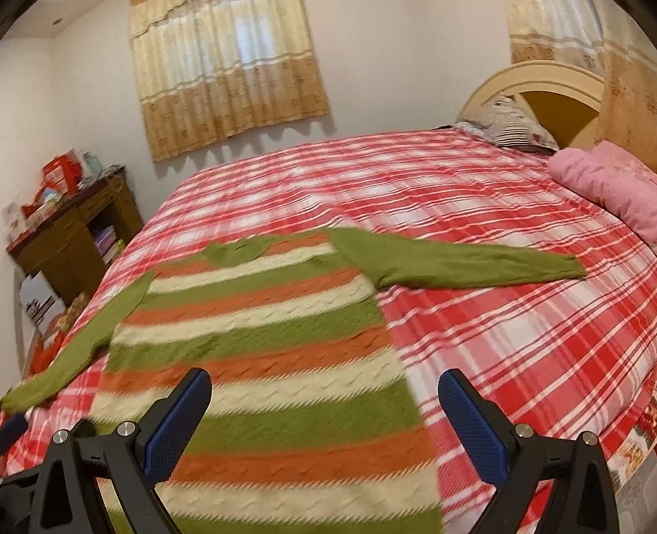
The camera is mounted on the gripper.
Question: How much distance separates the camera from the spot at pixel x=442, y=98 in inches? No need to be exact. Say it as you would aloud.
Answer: Seventy-nine inches

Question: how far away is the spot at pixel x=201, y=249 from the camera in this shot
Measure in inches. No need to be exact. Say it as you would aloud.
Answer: Twenty-one inches

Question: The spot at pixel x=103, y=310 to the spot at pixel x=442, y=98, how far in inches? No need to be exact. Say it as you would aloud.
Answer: One hundred seven inches

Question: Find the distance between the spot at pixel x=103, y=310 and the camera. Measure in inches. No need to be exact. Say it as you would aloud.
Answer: Fifteen inches

